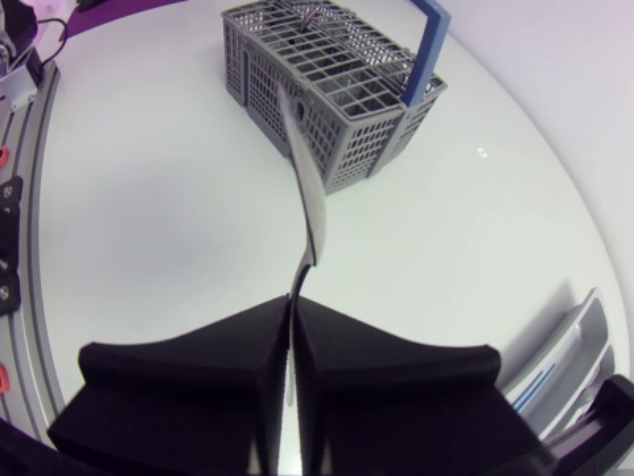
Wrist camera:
Q: farther from camera: the basket at (326, 79) than the point at (482, 333)?
A: no
Q: farther from camera: the point at (78, 53) or the point at (371, 307)?
A: the point at (78, 53)
Q: Pick the nearer of the point at (266, 64) and the point at (505, 60).
A: the point at (266, 64)
